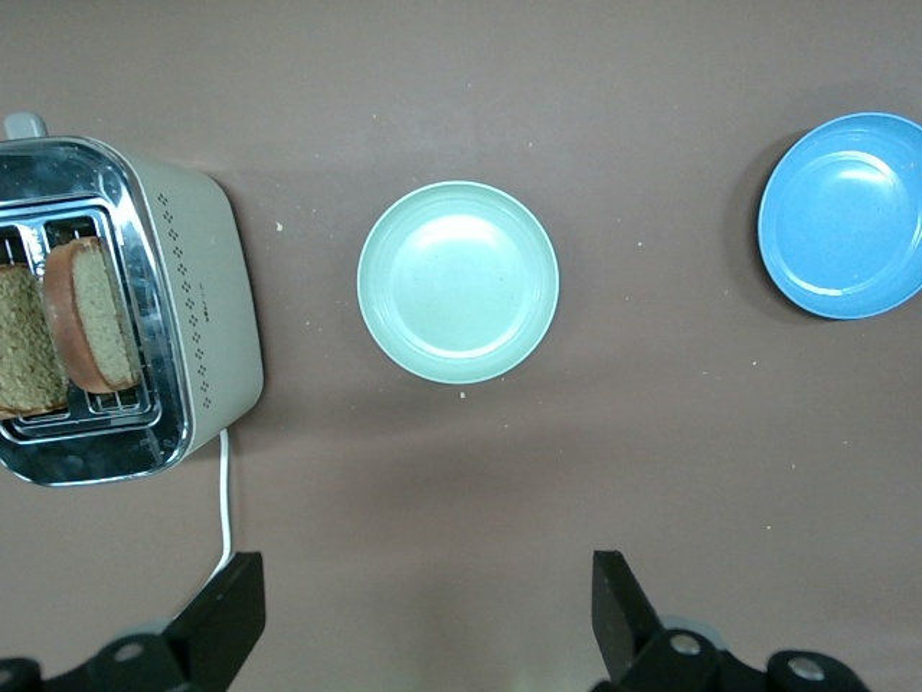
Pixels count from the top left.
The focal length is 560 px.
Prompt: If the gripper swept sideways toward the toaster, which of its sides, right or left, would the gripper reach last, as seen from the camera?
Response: left

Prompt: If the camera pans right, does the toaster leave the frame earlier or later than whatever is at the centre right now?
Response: earlier

